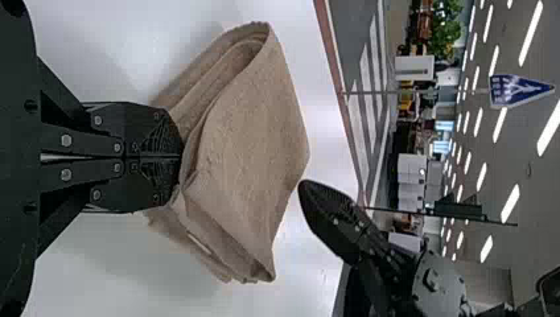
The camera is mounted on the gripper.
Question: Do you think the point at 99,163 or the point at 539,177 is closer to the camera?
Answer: point at 99,163

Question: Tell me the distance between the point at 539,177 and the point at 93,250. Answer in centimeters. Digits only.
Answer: 595.0

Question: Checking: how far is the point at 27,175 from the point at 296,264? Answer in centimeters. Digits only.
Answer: 43.9

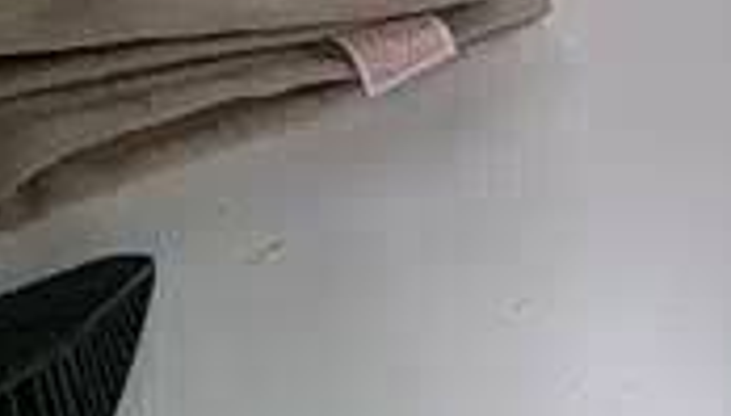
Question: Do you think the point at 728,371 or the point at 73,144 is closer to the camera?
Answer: point at 73,144

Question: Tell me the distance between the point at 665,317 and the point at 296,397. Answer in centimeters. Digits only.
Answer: 10.7

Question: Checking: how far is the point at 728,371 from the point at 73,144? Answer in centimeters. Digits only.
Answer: 18.0

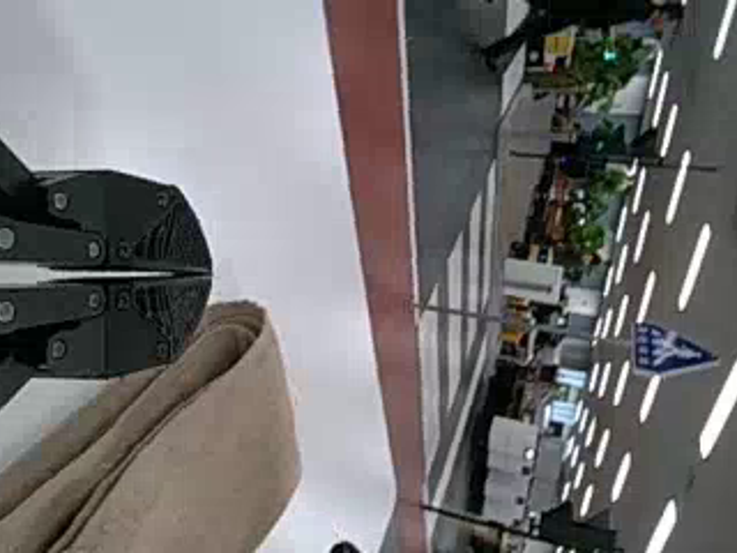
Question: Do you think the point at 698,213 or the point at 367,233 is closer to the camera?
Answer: point at 367,233

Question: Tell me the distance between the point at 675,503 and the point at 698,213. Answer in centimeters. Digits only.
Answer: 368.9

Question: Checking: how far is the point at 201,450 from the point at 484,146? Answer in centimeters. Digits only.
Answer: 554.8

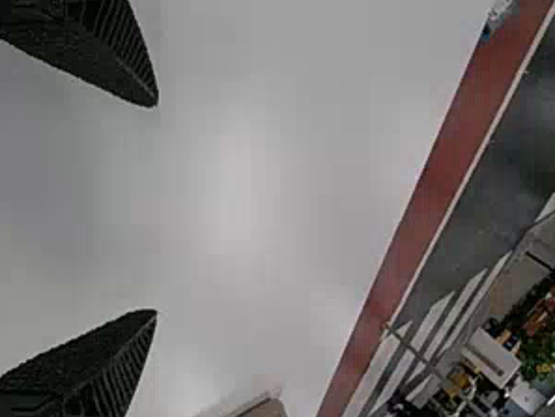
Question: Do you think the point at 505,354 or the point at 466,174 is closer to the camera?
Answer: point at 466,174

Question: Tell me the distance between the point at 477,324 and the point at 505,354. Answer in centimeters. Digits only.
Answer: 65.1

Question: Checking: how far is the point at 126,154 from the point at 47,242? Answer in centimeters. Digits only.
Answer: 6.2

